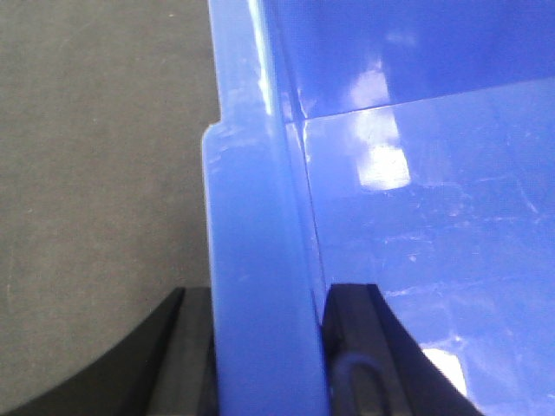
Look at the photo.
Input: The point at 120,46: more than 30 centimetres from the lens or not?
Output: Yes
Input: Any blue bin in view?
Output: Yes
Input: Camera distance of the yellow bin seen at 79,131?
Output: I can't see the yellow bin here.
